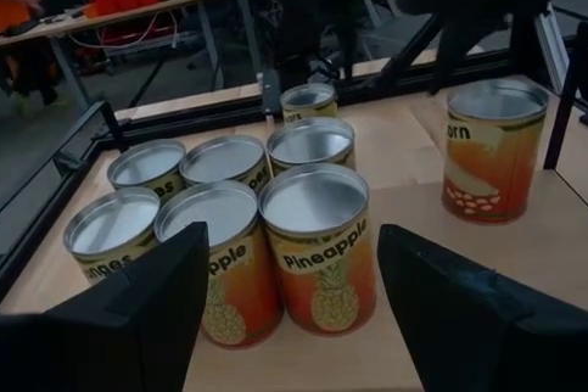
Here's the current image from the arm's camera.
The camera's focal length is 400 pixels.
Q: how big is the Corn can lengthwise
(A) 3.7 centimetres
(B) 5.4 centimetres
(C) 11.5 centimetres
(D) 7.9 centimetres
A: (C)
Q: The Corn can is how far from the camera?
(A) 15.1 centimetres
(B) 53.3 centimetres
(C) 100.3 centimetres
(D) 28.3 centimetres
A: (D)
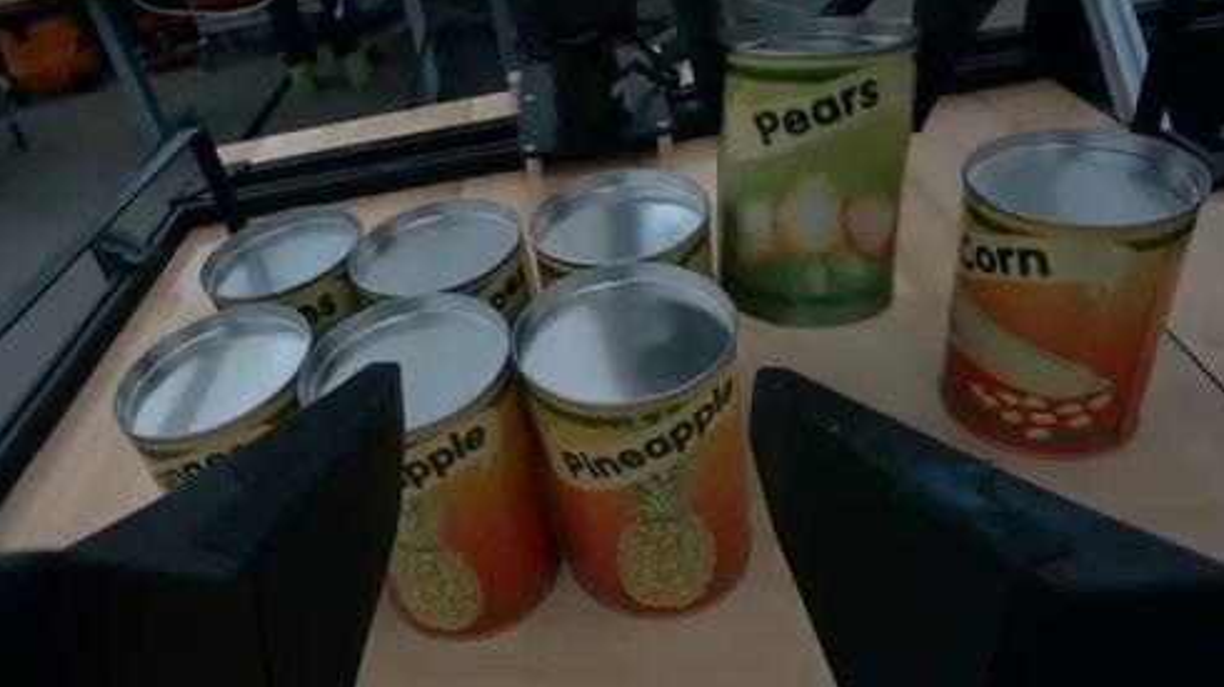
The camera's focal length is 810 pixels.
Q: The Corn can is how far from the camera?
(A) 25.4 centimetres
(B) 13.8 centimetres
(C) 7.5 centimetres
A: (A)
